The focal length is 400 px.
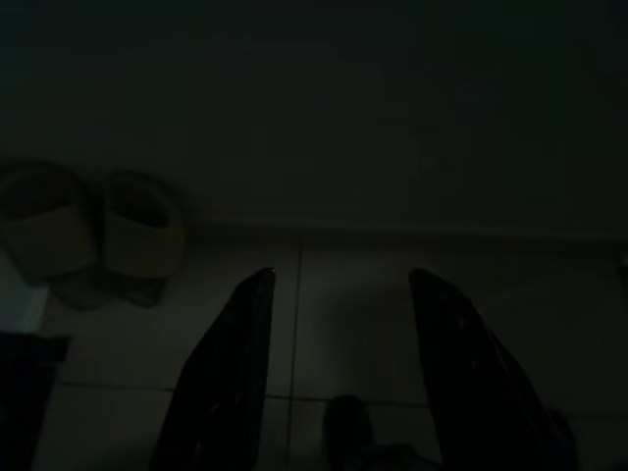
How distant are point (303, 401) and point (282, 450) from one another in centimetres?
7.3

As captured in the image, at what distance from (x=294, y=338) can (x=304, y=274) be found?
0.360ft

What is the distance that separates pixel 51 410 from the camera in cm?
59.6

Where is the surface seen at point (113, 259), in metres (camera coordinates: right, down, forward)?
(-0.267, 0.033, 0.522)

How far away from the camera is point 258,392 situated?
0.084 meters

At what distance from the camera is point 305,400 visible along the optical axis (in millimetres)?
604

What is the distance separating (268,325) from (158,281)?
547mm

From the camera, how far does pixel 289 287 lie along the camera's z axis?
68.2 centimetres

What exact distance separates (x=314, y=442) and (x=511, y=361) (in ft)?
1.928

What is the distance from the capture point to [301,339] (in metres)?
0.644

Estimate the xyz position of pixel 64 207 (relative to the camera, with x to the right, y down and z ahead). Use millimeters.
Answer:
(-316, -34, 497)

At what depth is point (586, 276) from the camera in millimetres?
783

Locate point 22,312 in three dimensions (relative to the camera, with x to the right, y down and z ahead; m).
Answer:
(-0.430, 0.114, 0.579)

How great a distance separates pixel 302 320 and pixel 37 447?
1.389ft

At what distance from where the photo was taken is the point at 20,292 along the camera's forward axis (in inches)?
22.45

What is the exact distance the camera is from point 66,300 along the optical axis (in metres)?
0.607

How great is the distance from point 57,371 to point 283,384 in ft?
1.148

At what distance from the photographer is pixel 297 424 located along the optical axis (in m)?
0.591
